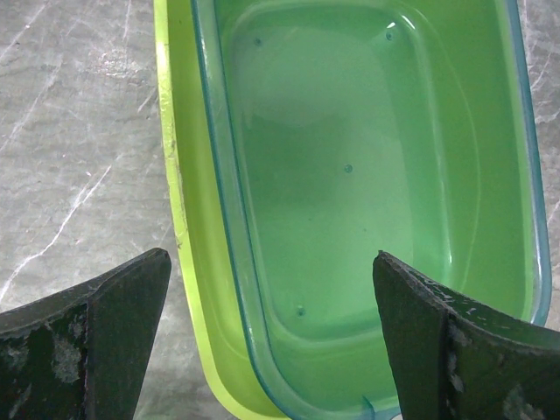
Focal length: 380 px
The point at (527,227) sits 301 mm from the camera.
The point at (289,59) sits 339 mm from the camera.
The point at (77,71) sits 295 mm from the camera.
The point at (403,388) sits 109 mm from the camera.
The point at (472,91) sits 330 mm from the camera.
